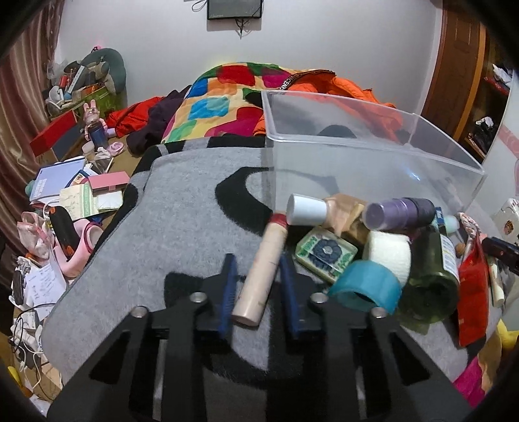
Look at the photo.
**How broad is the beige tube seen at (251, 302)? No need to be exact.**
14mm or so.

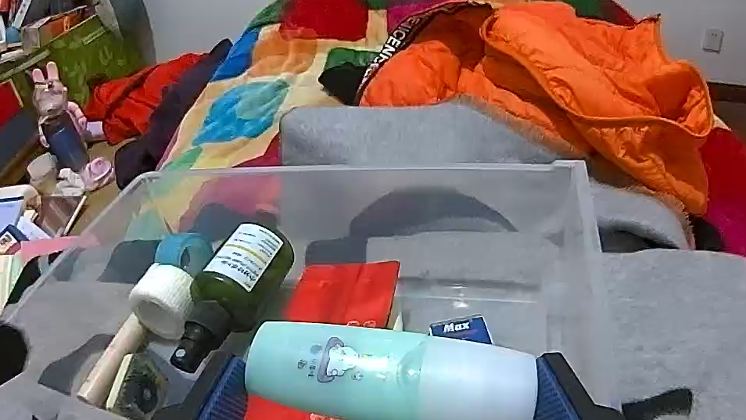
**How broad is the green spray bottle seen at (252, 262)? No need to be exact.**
37mm or so.

